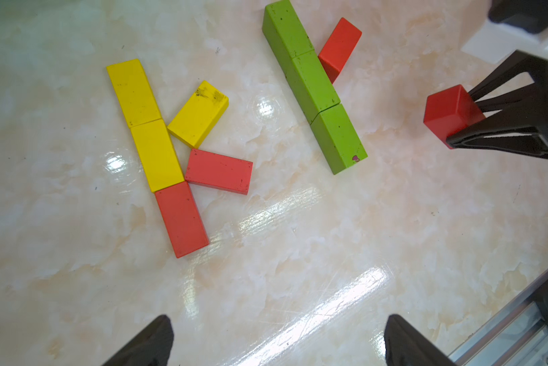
Tell me the sideways distance I'd have to cover to line up with the red block at (218, 170). left: 6.0 cm
Would you need to slide right to line up with the yellow block at (197, 113)? Return a boolean. false
Question for the scene: gripper goes 30 cm ahead in its facing direction — is the yellow block at (197, 113) still beyond it? Return a boolean. false
